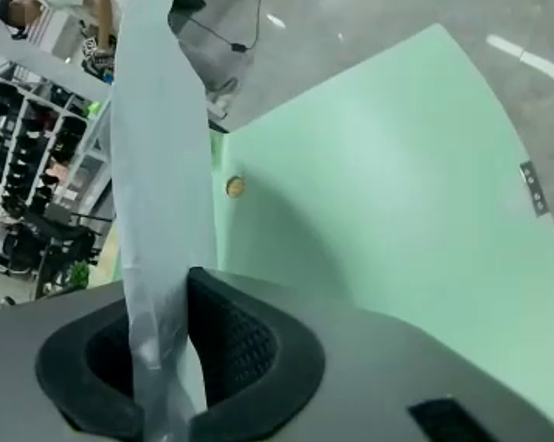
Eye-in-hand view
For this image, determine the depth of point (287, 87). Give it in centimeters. around 123.5 cm
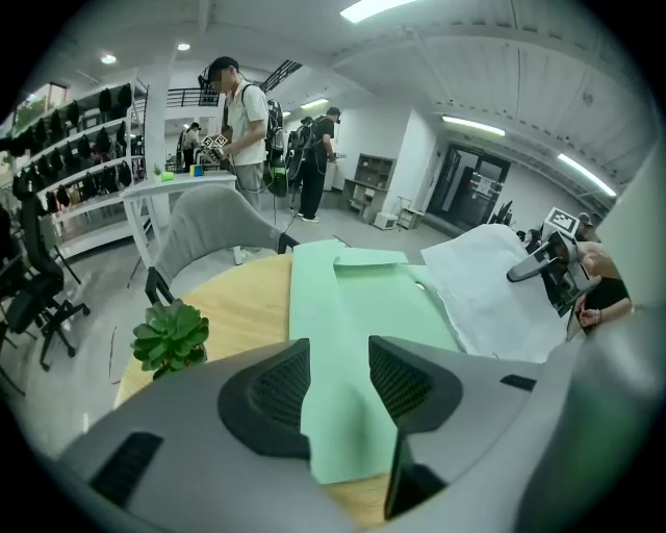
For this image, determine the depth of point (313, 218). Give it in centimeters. around 251.5 cm
